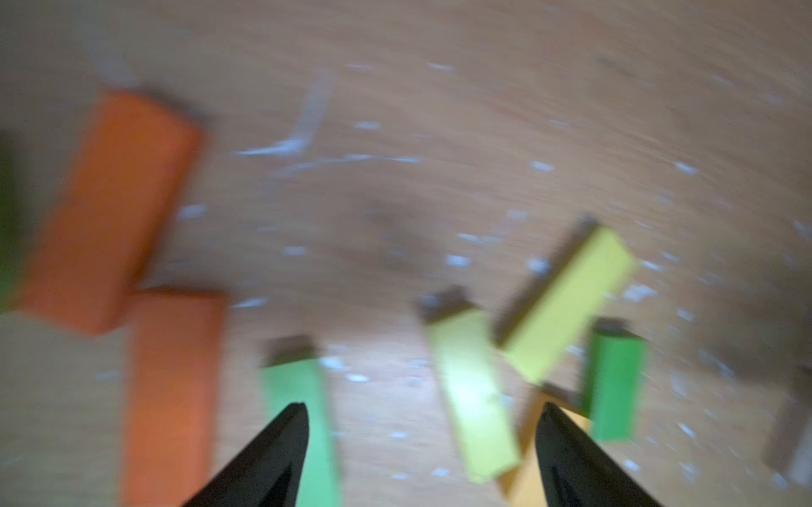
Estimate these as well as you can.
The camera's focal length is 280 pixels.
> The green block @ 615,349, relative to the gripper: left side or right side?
right
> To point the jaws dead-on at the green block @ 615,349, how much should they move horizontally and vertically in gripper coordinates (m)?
right by 0.117 m, down by 0.032 m
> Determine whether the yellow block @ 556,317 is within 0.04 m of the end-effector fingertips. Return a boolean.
false
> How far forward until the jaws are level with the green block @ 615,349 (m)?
around 0.063 m
